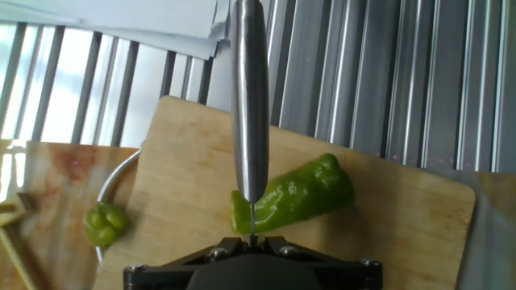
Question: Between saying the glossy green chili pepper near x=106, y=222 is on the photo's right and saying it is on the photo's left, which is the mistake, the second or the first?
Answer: the first

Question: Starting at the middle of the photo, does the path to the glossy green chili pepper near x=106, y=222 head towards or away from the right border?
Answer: away from

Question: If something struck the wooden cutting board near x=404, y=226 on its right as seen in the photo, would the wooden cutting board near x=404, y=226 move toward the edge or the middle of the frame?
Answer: the middle

